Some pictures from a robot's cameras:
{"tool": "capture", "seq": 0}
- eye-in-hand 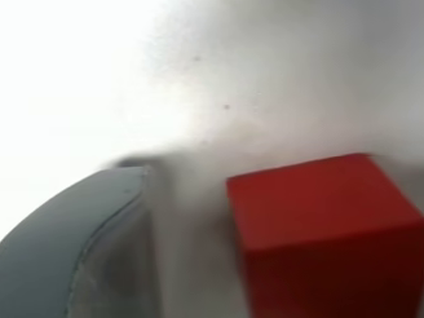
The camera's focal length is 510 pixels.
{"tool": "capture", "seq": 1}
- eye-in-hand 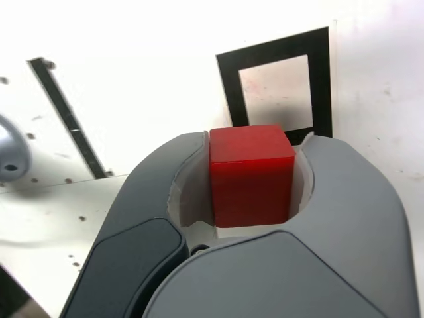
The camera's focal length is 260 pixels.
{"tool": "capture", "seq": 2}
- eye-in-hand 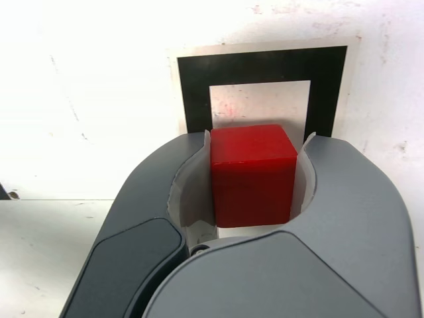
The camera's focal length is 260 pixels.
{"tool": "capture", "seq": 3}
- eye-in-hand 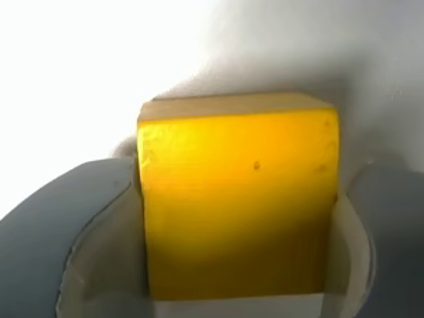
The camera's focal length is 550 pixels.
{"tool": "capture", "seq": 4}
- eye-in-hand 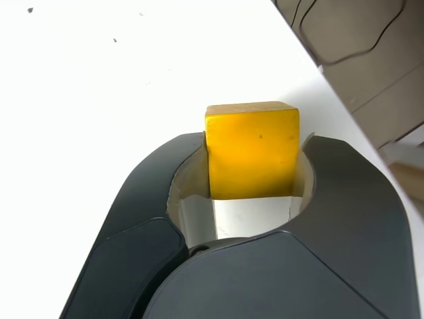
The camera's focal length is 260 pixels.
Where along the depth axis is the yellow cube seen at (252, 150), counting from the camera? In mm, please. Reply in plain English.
108 millimetres from the camera.
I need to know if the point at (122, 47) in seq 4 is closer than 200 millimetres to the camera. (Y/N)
N
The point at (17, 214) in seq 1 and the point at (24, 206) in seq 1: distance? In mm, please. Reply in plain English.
27 millimetres
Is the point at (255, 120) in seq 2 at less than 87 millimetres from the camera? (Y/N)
N
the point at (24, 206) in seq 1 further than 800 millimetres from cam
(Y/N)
N
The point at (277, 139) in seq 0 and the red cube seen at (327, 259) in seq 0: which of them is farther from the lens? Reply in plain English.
The point at (277, 139) in seq 0 lies farther out.
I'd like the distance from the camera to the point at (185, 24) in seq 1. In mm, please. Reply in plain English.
Looks like 227 millimetres.
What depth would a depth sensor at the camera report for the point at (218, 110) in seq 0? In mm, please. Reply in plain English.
It's 141 millimetres away.
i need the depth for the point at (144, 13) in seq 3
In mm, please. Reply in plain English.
146 millimetres from the camera.
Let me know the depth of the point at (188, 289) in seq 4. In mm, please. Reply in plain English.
I'd say 55 millimetres.
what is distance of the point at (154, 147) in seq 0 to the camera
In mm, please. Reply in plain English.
The point at (154, 147) in seq 0 sits about 143 millimetres away.
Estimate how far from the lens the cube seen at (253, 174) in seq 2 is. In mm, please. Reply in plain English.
Roughly 116 millimetres.
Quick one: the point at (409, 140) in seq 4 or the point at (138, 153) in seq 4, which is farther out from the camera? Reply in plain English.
Probably the point at (409, 140) in seq 4.
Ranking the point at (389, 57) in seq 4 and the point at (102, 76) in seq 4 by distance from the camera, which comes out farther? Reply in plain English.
My answer is the point at (389, 57) in seq 4.
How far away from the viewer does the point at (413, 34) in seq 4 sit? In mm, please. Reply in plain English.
That's 966 millimetres.
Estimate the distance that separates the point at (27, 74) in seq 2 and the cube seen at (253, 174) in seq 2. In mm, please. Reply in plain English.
Best guess: 159 millimetres.
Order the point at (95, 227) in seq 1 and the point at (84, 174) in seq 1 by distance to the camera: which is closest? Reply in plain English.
The point at (84, 174) in seq 1 is in front.
